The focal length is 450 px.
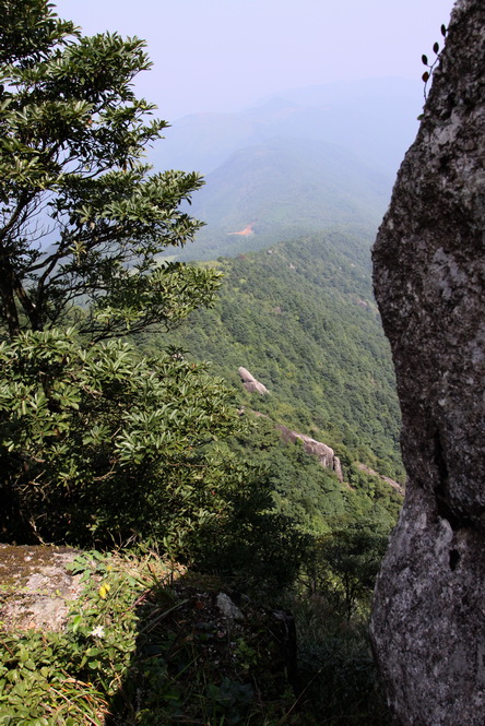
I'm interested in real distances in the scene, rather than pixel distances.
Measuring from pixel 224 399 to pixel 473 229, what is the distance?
15.4 ft

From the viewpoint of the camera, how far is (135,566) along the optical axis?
178 inches

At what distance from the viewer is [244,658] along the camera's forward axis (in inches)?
142

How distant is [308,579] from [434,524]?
44.1 ft

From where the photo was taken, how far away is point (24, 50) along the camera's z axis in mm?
5398

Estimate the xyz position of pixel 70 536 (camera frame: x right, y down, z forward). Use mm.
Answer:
(-2269, 2291, 5930)

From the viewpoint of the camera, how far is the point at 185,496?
6.85 meters

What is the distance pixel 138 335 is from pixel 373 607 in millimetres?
5253

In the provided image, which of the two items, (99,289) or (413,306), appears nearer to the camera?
(413,306)

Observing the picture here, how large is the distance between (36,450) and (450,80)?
5.22 meters

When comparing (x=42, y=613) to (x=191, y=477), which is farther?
(x=191, y=477)

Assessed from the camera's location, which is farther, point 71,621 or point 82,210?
point 82,210

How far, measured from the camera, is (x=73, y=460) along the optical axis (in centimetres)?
566

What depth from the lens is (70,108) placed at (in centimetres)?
513

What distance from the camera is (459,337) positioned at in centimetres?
293

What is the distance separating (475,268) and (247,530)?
6261 mm

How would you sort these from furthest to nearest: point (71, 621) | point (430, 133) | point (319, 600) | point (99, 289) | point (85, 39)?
point (319, 600), point (99, 289), point (85, 39), point (71, 621), point (430, 133)

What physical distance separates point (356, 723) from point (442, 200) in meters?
4.14

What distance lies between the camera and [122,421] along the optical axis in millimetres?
5703

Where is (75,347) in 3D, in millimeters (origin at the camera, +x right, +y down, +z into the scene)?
(-1832, -168, 4945)

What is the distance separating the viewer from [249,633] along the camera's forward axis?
382 cm

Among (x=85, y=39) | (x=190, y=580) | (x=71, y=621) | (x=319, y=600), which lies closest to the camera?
(x=71, y=621)

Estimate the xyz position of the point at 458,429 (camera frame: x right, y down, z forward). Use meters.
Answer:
(1.44, 0.45, 3.01)
